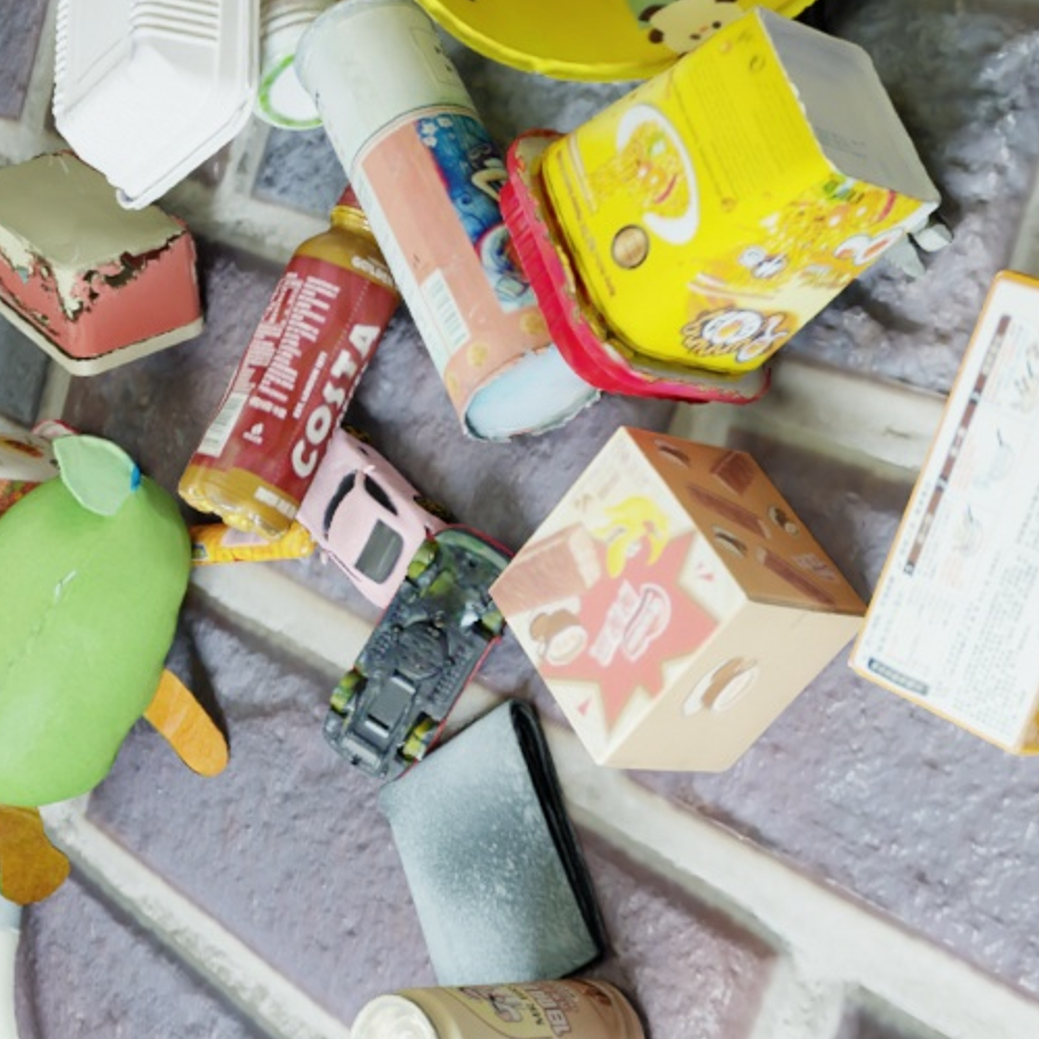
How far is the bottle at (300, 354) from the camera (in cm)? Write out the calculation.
Endpoints: (348, 191), (215, 562)
Actual span ~ 19.0 cm
Apparent span = sqrt((348 - 215)**2 + (562 - 191)**2) = 394 px
Focal length ~ 1910 px
Depth = focal length * actual span / apparent span = 1910 * 19.0 / 394 = 92.1 cm
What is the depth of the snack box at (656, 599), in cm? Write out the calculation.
Endpoints: (778, 489), (563, 713)
Actual span ~ 12.0 cm
Apparent span = sqrt((778 - 563)**2 + (713 - 489)**2) = 310 px
Depth = focal length * actual span / apparent span = 1910 * 12.0 / 310 = 73.9 cm
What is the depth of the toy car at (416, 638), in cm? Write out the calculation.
Endpoints: (493, 539), (355, 768)
Actual span ~ 12.0 cm
Apparent span = sqrt((493 - 355)**2 + (768 - 539)**2) = 267 px
Depth = focal length * actual span / apparent span = 1910 * 12.0 / 267 = 85.8 cm
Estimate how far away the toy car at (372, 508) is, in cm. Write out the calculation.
Endpoints: (334, 432), (440, 532)
Actual span ~ 7.0 cm
Apparent span = sqrt((440 - 334)**2 + (532 - 432)**2) = 146 px
Depth = focal length * actual span / apparent span = 1910 * 7.0 / 146 = 91.6 cm
